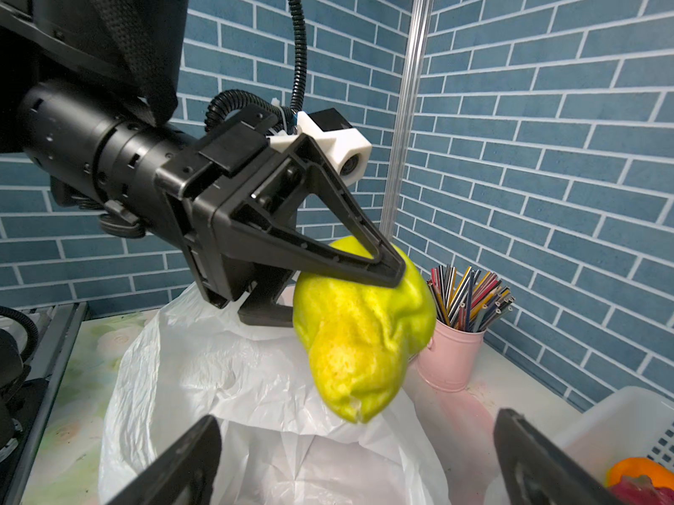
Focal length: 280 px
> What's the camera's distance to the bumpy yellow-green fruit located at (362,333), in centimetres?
The camera is 10.6 centimetres from the bumpy yellow-green fruit located at (362,333).
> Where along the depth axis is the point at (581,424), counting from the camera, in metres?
The camera is 0.293 metres from the point at (581,424).
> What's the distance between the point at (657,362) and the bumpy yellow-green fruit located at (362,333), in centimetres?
~55.3 centimetres
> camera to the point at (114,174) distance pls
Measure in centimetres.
13.8 centimetres from the camera.
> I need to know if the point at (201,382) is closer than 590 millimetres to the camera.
yep
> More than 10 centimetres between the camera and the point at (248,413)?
yep
